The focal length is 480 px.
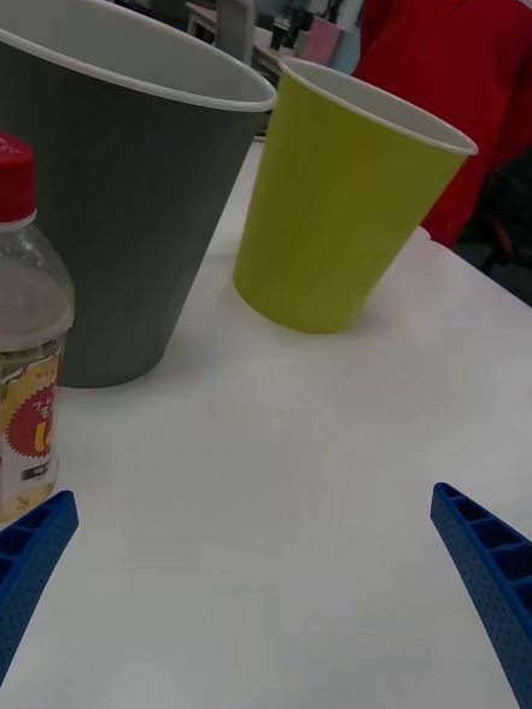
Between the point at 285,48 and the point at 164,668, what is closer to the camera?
the point at 164,668

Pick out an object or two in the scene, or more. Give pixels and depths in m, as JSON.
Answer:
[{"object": "gray bin", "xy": [116, 198], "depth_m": 0.259}, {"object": "plastic bottle", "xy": [13, 353], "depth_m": 0.190}]

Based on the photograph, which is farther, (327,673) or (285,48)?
(285,48)

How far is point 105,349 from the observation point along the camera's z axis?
34.3cm

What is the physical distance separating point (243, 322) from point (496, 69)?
802 millimetres

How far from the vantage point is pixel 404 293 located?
699 mm

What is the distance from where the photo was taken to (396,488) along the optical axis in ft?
1.299

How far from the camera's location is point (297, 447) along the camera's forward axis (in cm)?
39.3

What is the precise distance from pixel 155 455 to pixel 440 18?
3.244 feet

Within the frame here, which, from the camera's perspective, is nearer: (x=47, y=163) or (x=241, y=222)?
(x=47, y=163)

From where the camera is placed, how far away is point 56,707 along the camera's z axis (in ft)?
0.707

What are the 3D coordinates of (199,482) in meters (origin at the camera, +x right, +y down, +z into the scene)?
(-0.047, 0.092, 0.335)

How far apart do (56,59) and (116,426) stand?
0.232 m

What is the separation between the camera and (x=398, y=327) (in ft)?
2.012

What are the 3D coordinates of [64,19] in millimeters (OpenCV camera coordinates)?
(-144, -240, 342)

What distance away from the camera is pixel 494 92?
930 millimetres

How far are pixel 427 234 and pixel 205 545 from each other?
2.687 feet

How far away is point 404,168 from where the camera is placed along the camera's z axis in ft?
1.326
